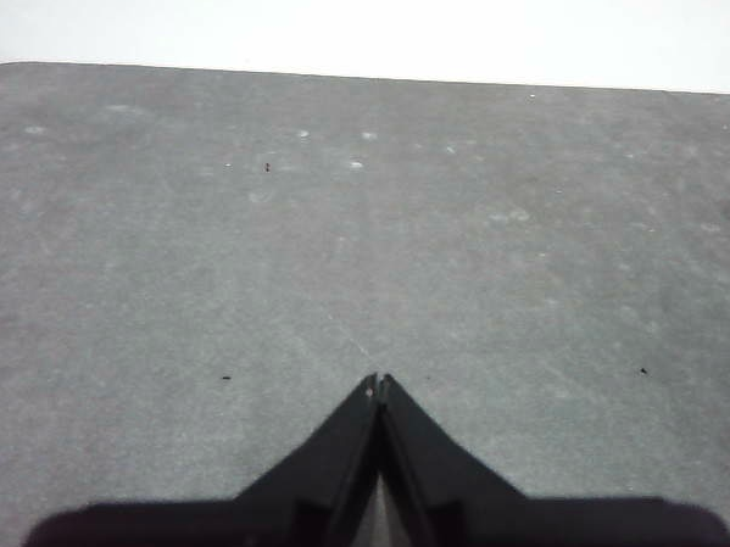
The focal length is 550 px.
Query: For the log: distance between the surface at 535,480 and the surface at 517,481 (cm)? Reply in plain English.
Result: The surface at 535,480 and the surface at 517,481 are 0.8 cm apart.
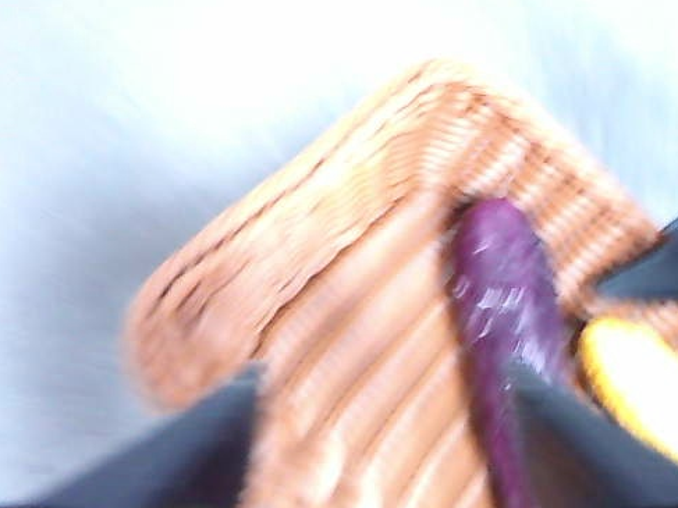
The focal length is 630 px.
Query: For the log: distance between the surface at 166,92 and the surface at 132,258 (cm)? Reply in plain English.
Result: The surface at 166,92 and the surface at 132,258 are 11.6 cm apart.
